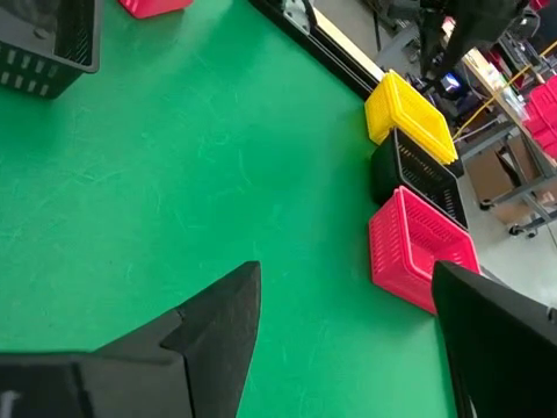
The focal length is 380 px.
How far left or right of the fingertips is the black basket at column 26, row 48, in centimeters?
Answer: Left by 17.1 cm.
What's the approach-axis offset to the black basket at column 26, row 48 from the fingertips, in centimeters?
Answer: 13.2 cm.
